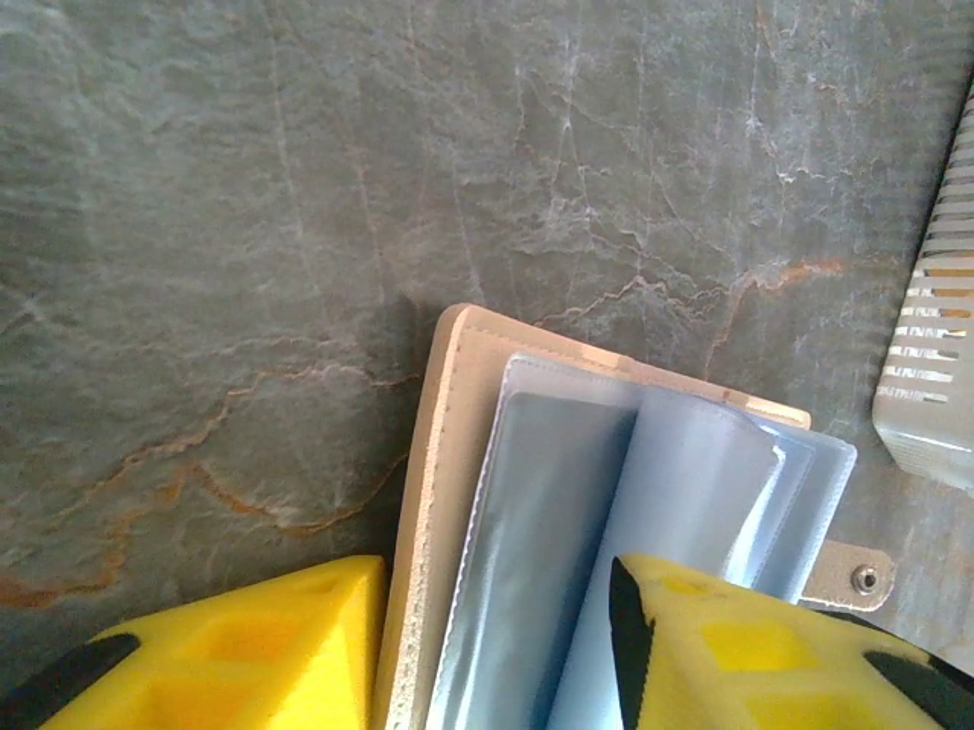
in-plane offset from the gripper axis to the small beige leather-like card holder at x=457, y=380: Left by 0.005 m / up by 0.031 m.
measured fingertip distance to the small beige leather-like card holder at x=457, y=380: 0.033 m.
